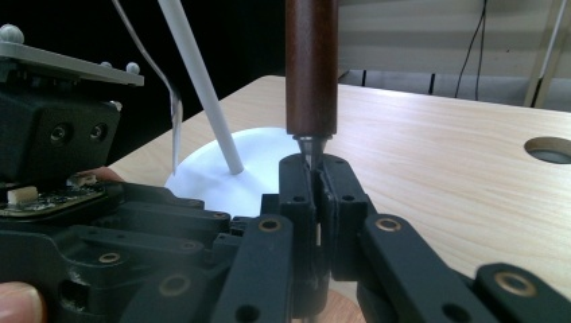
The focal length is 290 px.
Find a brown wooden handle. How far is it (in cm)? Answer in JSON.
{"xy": [310, 14], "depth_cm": 9.0}
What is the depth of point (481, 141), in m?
0.345
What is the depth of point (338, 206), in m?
0.074
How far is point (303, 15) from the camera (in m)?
0.090
